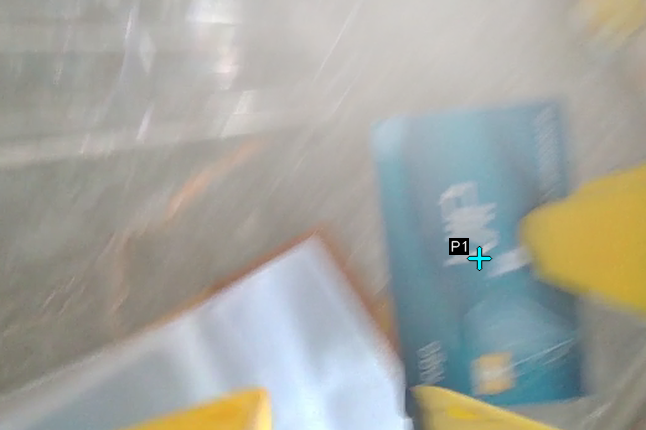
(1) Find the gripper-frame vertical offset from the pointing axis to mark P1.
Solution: up 0.2 in
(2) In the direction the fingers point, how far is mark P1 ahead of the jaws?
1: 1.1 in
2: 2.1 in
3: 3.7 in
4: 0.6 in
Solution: 2
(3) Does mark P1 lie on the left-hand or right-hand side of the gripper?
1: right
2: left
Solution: 1
